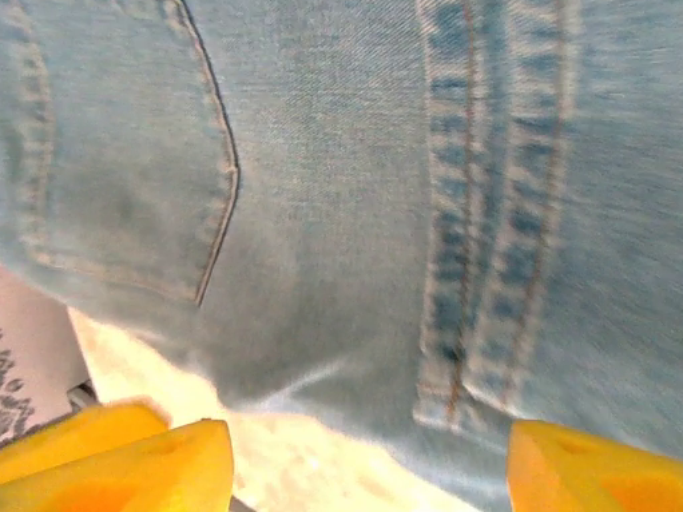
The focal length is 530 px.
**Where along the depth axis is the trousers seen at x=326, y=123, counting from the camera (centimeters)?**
The trousers seen at x=326, y=123 sits about 18.0 centimeters away.

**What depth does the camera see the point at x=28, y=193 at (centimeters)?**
Its depth is about 31.0 centimeters.

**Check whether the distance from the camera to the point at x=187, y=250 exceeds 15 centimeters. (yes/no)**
Yes

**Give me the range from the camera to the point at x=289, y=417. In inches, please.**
I'd estimate 12.0 inches.

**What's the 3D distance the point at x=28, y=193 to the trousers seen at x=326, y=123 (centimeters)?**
I'd say 22.0 centimeters.

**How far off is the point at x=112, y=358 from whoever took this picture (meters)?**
Roughly 0.447 meters.

